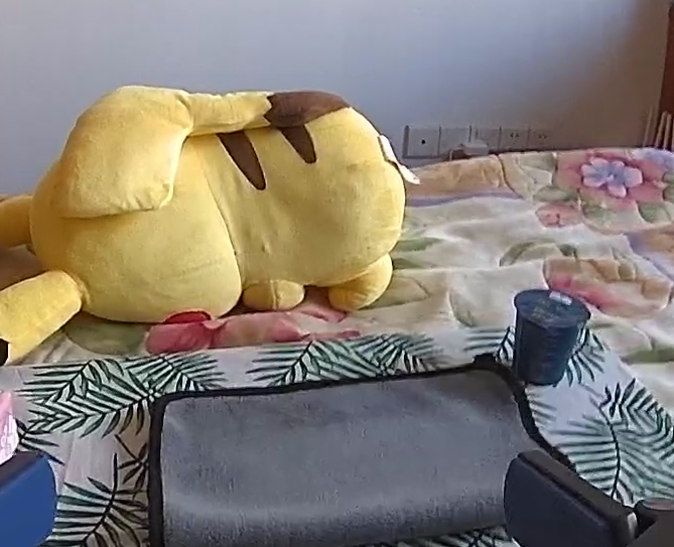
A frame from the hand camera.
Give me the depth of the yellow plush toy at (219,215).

Looks like 695 mm.

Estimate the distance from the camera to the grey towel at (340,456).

It's roughly 506 mm from the lens.

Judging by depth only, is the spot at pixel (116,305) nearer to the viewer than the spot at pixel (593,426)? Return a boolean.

False

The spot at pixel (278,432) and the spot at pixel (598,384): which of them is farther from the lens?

That's the spot at pixel (598,384).

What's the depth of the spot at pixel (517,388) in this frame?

Roughly 572 mm.

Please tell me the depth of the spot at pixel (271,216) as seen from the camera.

About 709 mm.

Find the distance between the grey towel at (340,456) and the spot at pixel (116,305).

About 278 mm, straight-line.

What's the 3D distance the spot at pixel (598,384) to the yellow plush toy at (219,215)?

That's roughly 377 mm.

